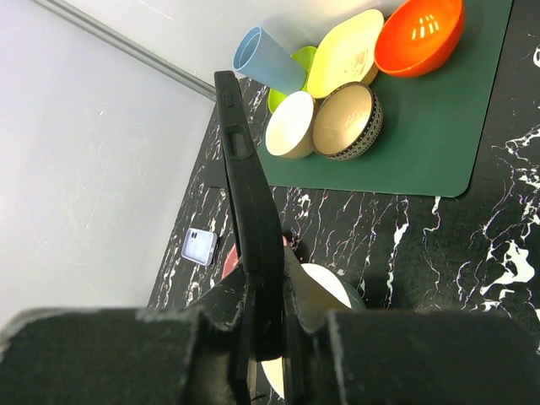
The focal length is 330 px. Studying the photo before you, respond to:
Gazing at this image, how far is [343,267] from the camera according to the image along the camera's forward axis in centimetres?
45.4

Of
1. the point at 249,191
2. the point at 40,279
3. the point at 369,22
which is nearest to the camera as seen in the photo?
the point at 249,191

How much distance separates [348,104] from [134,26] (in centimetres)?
62.4

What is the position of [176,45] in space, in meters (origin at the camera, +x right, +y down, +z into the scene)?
(-0.245, -0.407, 0.834)

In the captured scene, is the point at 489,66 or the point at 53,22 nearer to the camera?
the point at 489,66

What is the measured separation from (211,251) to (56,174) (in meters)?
0.454

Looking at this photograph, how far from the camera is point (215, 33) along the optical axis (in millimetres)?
727

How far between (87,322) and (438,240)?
1.275 feet

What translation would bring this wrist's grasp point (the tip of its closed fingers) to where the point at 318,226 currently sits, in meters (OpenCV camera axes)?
(0.072, 0.012, 0.365)

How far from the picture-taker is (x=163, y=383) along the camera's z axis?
0.106ft

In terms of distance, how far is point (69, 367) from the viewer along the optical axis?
1.20 inches

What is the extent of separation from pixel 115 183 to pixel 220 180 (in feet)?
1.041

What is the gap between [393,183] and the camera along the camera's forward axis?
1.405 ft

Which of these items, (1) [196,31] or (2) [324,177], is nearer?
(2) [324,177]

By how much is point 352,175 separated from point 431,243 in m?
0.160

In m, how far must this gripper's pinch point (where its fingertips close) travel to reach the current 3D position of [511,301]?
0.272

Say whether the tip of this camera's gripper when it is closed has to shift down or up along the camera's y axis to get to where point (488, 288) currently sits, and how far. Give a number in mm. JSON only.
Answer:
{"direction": "down", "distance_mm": 60}

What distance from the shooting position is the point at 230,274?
0.104 meters

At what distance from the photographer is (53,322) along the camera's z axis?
33mm

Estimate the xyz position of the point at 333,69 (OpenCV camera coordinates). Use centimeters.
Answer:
(10.8, -24.3, 58.7)

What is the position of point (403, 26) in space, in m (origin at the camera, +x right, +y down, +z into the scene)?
(0.175, -0.241, 0.439)

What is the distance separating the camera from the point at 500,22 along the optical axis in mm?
381

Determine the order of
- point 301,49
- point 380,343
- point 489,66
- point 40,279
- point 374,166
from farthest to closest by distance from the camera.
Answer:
point 40,279
point 301,49
point 374,166
point 489,66
point 380,343

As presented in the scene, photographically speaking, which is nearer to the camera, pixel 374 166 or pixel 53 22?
pixel 374 166

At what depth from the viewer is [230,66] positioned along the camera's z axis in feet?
2.814

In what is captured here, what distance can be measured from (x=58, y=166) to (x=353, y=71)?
2.423 feet

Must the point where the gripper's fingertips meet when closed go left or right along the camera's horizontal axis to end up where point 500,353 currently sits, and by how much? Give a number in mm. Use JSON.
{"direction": "right", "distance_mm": 23}
